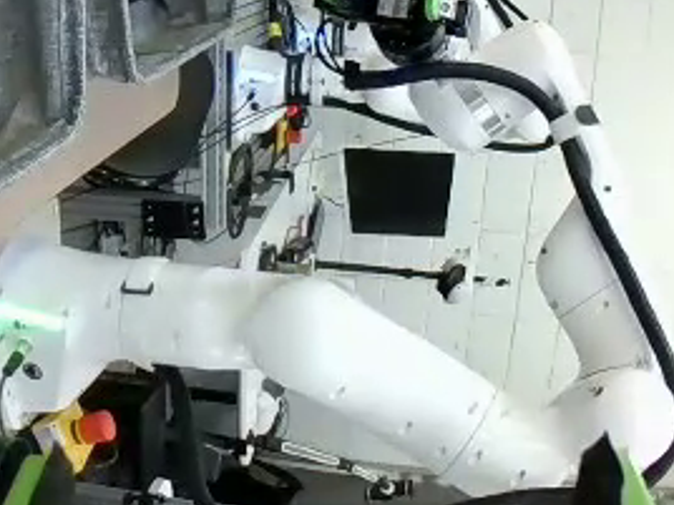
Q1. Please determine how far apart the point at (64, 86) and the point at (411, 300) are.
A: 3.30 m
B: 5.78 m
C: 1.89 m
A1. A: 3.30 m

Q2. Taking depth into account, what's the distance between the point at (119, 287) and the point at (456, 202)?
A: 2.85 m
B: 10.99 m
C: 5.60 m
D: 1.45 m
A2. A: 2.85 m

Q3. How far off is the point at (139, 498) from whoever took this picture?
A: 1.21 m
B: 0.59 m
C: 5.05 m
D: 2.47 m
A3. A: 1.21 m

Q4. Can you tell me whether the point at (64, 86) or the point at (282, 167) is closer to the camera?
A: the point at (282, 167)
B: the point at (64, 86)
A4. B: the point at (64, 86)

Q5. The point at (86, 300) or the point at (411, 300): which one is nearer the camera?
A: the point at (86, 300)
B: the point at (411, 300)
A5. A: the point at (86, 300)

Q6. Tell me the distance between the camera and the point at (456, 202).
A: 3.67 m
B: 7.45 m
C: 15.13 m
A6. A: 3.67 m

